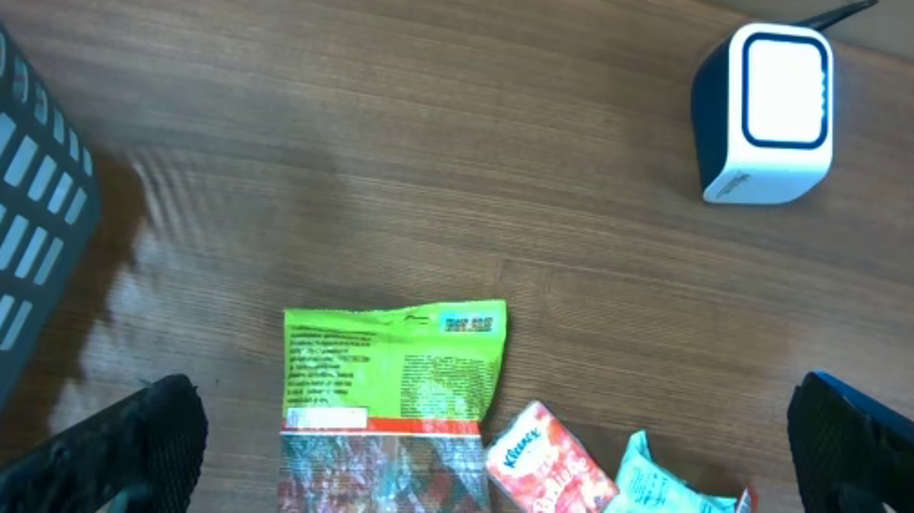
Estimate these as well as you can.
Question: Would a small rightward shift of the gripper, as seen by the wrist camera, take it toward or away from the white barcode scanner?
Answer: toward

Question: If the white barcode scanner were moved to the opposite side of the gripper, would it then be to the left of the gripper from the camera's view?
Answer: yes

